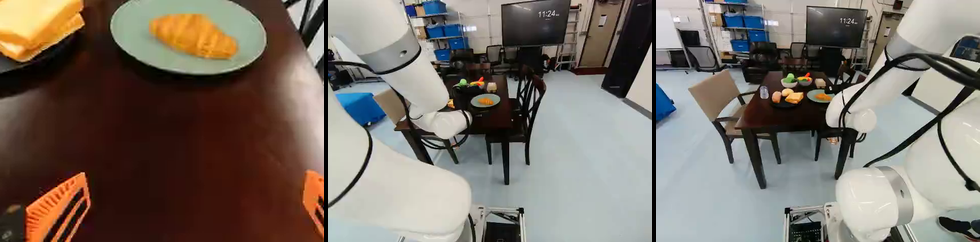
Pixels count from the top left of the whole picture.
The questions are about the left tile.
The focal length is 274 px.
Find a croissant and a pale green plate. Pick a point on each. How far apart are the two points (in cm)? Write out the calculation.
Croissant: at (192, 35), depth: about 40.1 cm
Pale green plate: at (140, 49), depth: about 40.4 cm
Difference across the image: about 8.0 cm
Depth difference = 40.4 - 40.1 = 0.3 cm
Total distance = sqrt(difference across the image^2 + depth difference^2) = sqrt(8.0^2 + 0.3^2) = 8.0 cm
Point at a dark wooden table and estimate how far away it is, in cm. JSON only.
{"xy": [152, 140], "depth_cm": 30.4}
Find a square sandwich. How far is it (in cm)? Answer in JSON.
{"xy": [27, 23], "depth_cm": 35.1}
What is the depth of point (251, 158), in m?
0.303
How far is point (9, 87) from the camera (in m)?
0.337
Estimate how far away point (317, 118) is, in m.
0.356
